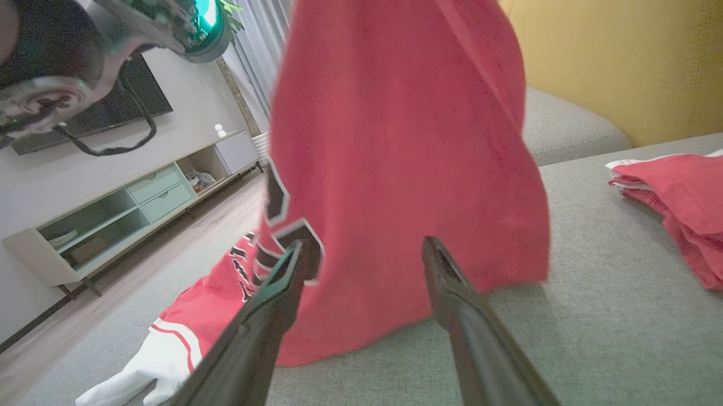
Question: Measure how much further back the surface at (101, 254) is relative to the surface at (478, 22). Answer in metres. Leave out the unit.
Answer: 1.567

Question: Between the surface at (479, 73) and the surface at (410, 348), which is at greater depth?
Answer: surface at (410, 348)

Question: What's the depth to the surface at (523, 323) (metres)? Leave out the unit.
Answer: 0.179

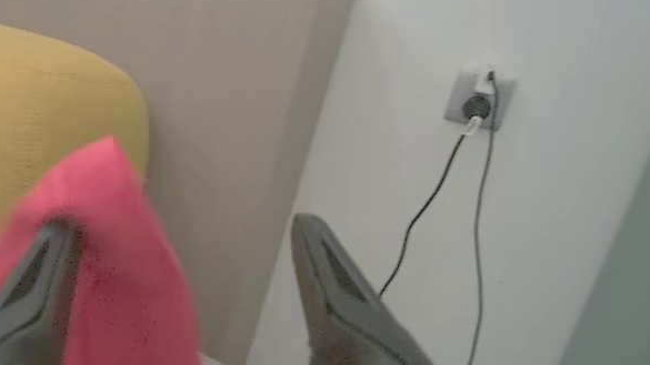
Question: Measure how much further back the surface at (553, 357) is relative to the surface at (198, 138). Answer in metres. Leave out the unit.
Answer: 0.254

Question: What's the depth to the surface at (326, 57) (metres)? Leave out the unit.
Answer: 0.905

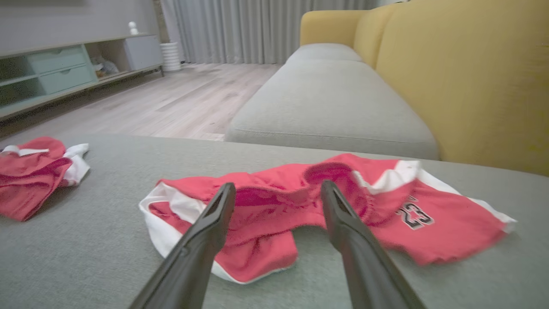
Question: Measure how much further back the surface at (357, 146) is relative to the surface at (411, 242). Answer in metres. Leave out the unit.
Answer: 0.315

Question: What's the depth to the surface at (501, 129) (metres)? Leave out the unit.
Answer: 0.392

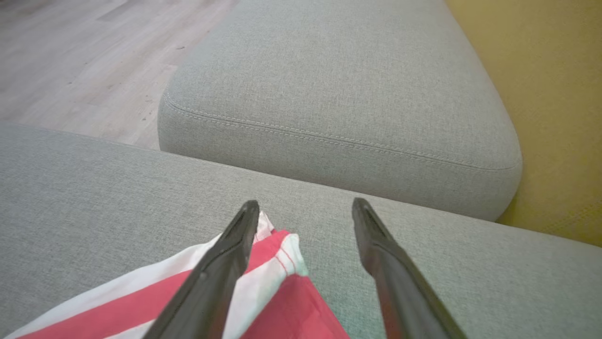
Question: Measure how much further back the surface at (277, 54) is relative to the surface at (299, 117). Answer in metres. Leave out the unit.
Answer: 0.047

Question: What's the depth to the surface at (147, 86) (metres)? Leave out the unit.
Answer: 0.889

